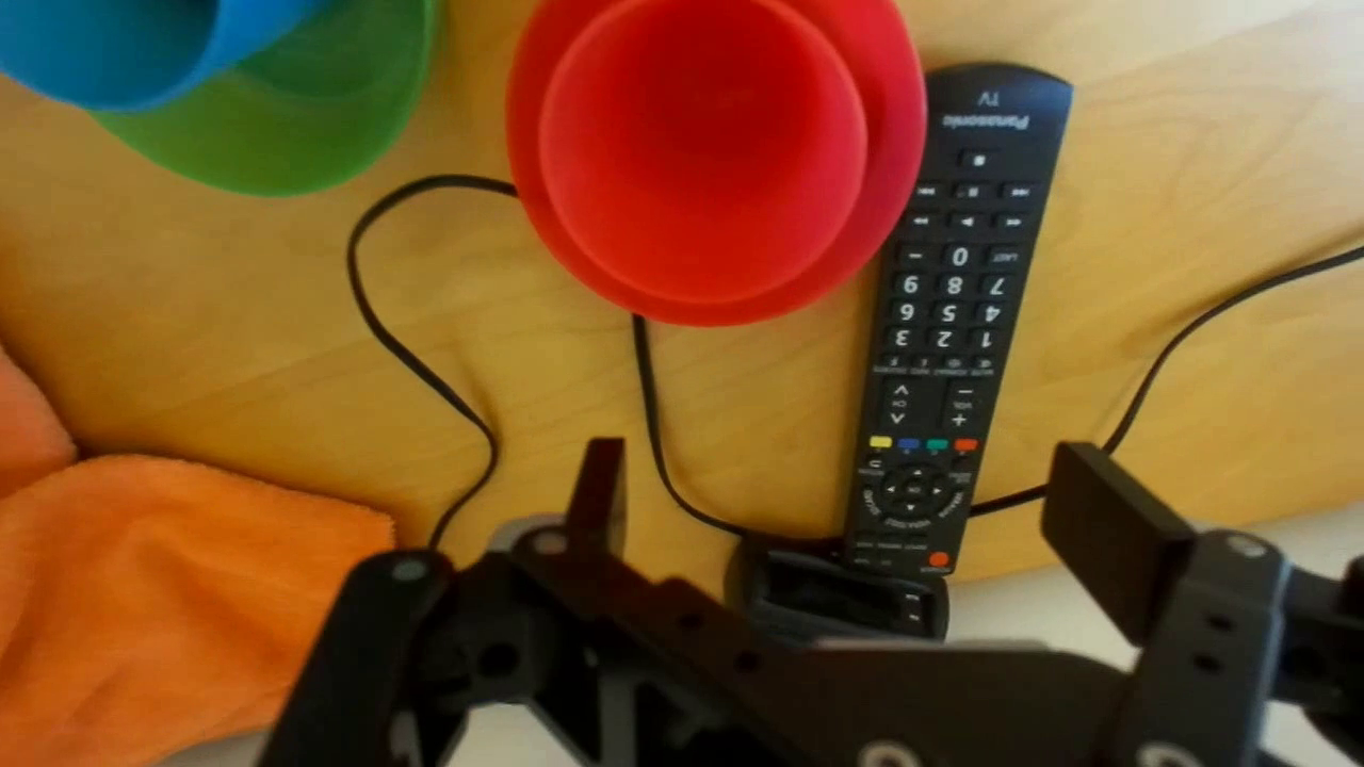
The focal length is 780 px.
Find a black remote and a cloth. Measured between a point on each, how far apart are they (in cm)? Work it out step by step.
Black remote: pixel (959, 248), depth: about 26.8 cm
Cloth: pixel (177, 562), depth: about 35.4 cm
Difference across the image: about 34.8 cm
Depth difference = 35.4 - 26.8 = 8.6 cm
Distance = sqrt(difference across the image^2 + depth difference^2) = sqrt(34.8^2 + 8.6^2) = 35.8 cm
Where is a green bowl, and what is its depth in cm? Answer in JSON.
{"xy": [291, 120], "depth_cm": 26.6}
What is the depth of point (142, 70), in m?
0.200
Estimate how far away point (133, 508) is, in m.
0.349
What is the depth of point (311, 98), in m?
0.270
